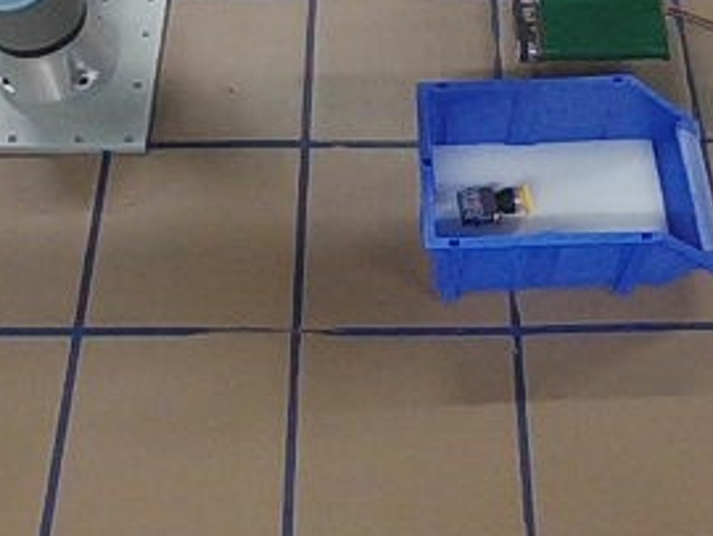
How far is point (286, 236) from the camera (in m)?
1.118
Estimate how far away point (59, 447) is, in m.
1.002
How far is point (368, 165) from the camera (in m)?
1.164
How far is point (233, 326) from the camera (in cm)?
106.6
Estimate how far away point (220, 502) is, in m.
0.973
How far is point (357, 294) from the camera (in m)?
1.085
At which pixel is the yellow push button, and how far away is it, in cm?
(476, 204), 107.3 cm
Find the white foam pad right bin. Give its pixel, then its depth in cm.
(579, 188), 111.2 cm
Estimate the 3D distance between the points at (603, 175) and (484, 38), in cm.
26.0
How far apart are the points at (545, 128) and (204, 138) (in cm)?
41.0
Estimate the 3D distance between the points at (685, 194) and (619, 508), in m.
0.345
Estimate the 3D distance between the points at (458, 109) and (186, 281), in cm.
36.0
